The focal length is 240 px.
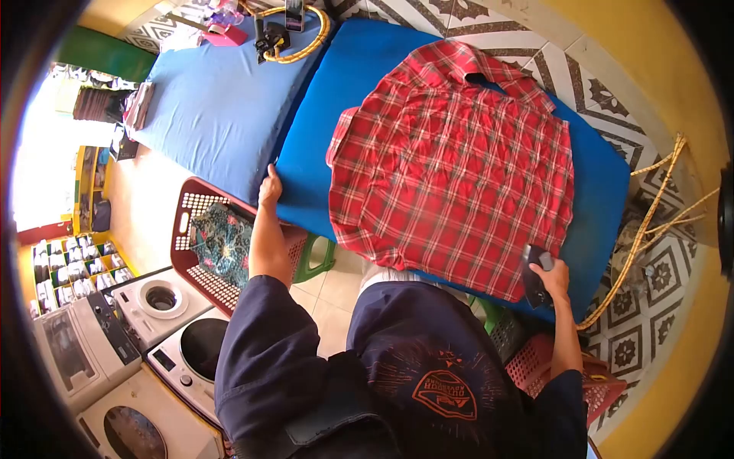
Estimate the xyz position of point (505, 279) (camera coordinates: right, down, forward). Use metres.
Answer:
(0.373, 0.168, 0.599)

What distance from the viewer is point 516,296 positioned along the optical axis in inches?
23.10

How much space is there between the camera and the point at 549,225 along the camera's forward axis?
0.55m

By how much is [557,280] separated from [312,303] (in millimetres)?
1414

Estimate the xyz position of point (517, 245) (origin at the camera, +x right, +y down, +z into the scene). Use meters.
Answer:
(0.393, 0.065, 0.577)

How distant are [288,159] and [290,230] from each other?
247mm

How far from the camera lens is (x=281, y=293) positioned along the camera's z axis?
0.32 meters

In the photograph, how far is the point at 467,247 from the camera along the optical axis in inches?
23.58

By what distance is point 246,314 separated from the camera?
23.5 cm

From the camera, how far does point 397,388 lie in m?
0.19

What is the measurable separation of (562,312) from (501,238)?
0.885ft

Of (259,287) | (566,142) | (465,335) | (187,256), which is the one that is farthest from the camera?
(187,256)

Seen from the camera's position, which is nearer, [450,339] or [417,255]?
[450,339]

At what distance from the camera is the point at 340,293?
1.59 metres

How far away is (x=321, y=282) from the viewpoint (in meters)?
1.45

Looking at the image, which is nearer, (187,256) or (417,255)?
(417,255)

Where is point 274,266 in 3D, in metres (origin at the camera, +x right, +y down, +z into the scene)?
(-0.162, 0.071, 0.344)

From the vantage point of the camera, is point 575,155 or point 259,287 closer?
point 259,287

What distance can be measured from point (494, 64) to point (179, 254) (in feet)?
4.42

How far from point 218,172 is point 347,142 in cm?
46.5

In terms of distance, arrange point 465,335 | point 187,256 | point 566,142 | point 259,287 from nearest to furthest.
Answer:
point 259,287
point 465,335
point 566,142
point 187,256

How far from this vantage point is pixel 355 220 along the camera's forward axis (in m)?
0.62

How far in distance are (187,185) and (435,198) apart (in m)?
0.90
